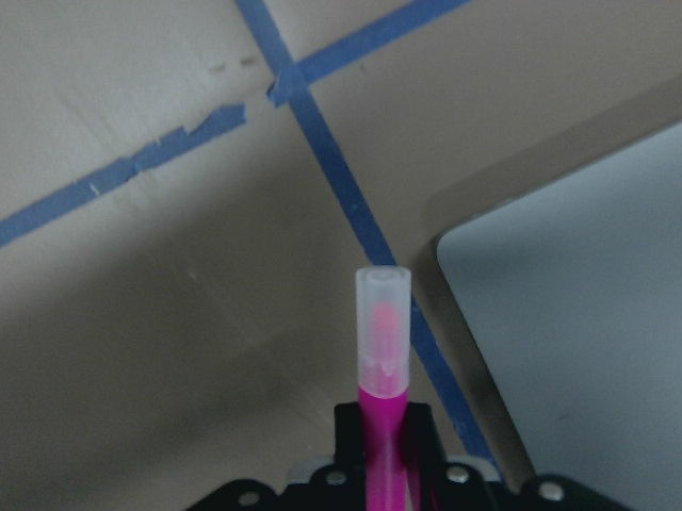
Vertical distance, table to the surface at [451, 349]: 0.0cm
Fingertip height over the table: 5.7cm
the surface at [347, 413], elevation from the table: 7.1cm
